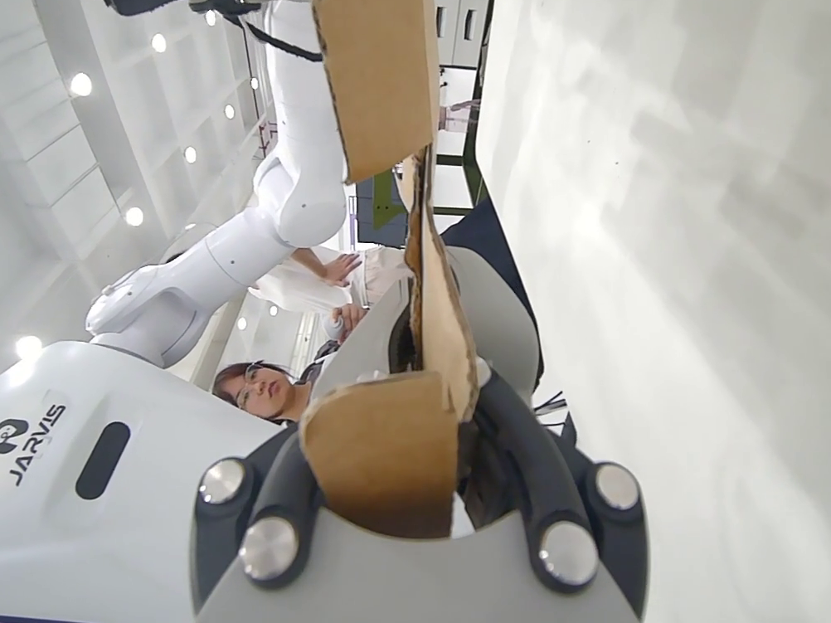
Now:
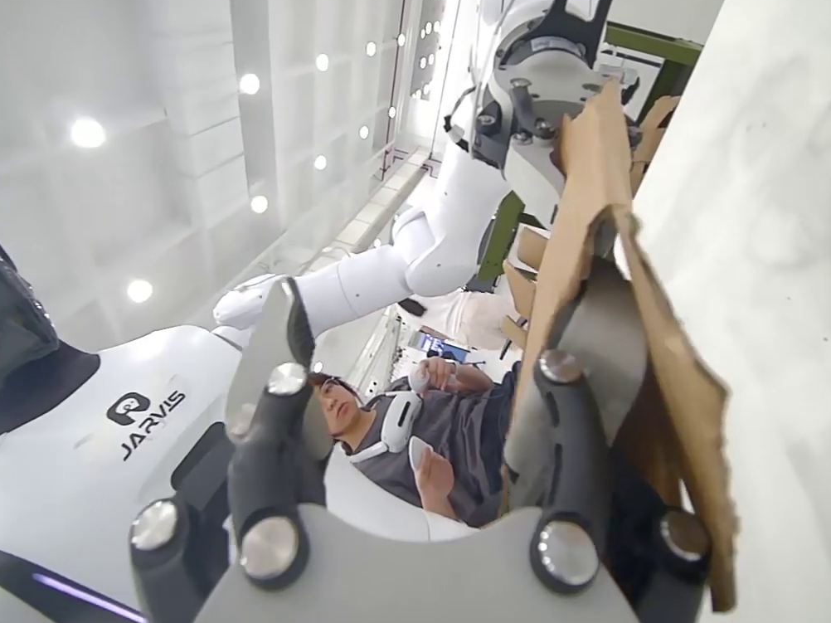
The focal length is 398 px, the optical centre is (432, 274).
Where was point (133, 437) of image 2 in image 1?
[19, 461]
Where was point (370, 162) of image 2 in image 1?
[246, 142]
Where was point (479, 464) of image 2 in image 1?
hidden
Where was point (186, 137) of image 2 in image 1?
[23, 163]
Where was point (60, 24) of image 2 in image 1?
out of view
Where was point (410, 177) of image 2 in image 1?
hidden
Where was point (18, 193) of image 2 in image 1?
out of view
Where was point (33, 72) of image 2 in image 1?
out of view
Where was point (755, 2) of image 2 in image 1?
out of view
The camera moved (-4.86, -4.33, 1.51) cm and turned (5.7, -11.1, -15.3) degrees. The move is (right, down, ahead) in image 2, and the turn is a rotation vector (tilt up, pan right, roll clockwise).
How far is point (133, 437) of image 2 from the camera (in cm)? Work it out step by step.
In image 1: (19, 461)
Lens distortion: too large to triangulate
Depth by eye ~ 33.6 cm
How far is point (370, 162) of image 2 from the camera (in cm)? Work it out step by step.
In image 1: (246, 142)
Lens distortion: small
With the camera's turn undone = (246, 142) rotated by (-5.7, 11.1, 15.3) degrees = (368, 160)
Shift in x = 368 - 370 = -2 px, too small to triangulate
Depth by eye ~ 748.2 cm
